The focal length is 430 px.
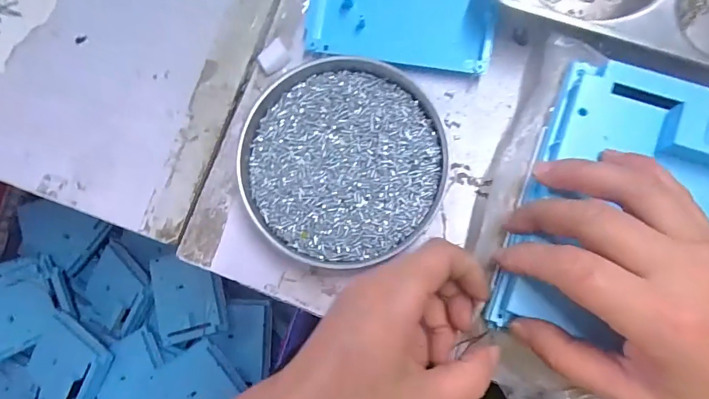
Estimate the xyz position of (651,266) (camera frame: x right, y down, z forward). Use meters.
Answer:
(0.122, 0.027, 0.173)

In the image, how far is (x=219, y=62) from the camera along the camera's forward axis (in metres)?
0.313

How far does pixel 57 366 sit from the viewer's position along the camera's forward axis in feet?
2.502

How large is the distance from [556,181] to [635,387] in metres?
0.098

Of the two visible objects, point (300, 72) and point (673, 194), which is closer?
point (673, 194)

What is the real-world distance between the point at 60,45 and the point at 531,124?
0.341 meters

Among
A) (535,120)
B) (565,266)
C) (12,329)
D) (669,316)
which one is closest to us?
(669,316)

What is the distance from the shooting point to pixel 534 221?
0.210 meters

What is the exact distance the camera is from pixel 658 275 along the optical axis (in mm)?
171

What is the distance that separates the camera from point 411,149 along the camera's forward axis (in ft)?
0.943

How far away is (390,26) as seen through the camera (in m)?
0.307

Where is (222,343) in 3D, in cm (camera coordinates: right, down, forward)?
(-23.1, 25.1, 74.9)

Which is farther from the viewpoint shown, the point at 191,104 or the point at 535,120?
the point at 191,104

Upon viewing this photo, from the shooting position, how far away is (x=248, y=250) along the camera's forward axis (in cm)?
29.7

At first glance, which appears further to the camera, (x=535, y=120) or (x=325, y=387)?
(x=535, y=120)

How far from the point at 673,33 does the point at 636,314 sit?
0.192 m

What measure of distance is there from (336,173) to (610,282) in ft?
0.570

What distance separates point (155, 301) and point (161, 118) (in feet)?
1.926

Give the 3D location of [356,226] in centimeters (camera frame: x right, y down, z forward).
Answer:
(0.1, 1.8, 28.3)

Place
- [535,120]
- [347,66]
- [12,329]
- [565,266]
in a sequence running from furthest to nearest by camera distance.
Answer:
[12,329]
[347,66]
[535,120]
[565,266]

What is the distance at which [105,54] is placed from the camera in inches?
12.74

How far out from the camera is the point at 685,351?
15.9 cm

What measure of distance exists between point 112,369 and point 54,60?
62.7 centimetres
